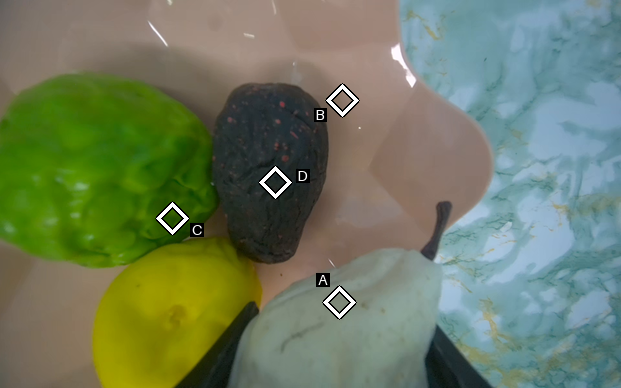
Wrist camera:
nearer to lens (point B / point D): point D
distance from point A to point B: 9 cm
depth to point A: 7 cm
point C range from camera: 9 cm
